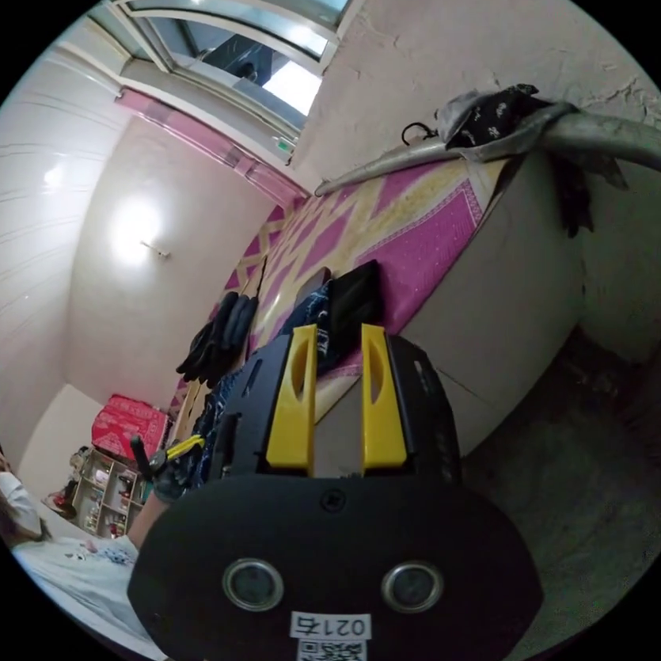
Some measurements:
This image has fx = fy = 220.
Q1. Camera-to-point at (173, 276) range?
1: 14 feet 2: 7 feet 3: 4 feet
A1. 2

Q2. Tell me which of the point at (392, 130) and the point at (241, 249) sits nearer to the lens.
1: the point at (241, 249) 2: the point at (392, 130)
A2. 2

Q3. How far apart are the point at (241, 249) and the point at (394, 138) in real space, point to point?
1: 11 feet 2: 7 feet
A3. 2

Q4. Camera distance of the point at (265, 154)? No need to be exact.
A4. 5 feet

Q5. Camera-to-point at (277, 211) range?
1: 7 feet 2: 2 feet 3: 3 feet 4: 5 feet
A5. 1

